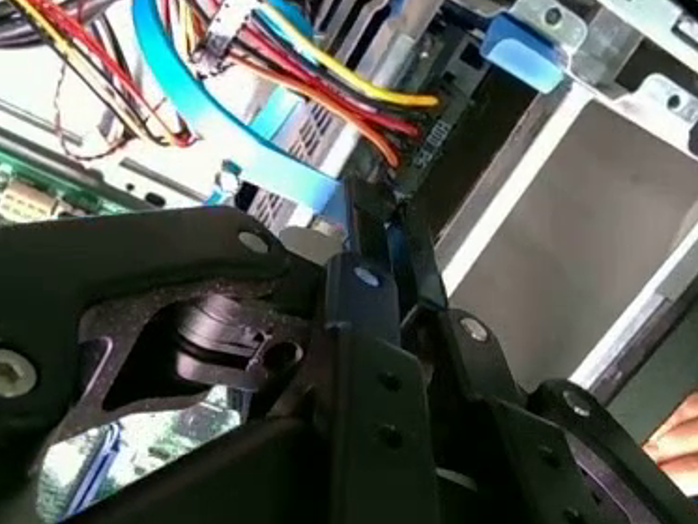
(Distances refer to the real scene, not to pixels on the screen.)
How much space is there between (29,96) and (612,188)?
0.220 metres

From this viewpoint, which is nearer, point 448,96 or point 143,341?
point 143,341

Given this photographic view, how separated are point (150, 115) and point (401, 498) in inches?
7.51

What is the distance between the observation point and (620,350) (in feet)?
0.604

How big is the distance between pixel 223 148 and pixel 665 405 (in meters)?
0.125

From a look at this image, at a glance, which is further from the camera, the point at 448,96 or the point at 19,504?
the point at 448,96

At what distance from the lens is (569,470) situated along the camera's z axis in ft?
0.307

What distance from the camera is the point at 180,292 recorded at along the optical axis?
9.8cm

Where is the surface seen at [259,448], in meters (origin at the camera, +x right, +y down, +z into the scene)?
(-0.010, 0.021, 0.084)

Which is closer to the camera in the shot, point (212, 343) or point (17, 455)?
point (17, 455)

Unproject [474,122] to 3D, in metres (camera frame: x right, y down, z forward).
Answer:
(0.028, -0.031, 0.167)

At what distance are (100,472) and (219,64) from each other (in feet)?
0.899

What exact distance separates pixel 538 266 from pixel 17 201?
0.199 meters

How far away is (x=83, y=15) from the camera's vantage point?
22.7 cm

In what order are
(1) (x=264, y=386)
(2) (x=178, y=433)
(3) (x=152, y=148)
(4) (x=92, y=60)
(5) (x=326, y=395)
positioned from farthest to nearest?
(2) (x=178, y=433) > (3) (x=152, y=148) > (4) (x=92, y=60) > (1) (x=264, y=386) > (5) (x=326, y=395)

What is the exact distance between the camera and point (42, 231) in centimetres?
9.0

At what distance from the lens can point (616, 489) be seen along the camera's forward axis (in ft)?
0.357

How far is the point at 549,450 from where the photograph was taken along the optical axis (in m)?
0.096

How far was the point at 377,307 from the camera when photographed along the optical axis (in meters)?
0.114

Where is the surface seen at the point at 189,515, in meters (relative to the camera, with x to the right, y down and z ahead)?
(-0.016, 0.025, 0.071)

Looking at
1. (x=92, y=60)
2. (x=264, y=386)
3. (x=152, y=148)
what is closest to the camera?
(x=264, y=386)

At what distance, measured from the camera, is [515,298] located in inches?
10.51

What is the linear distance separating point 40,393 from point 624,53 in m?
0.145
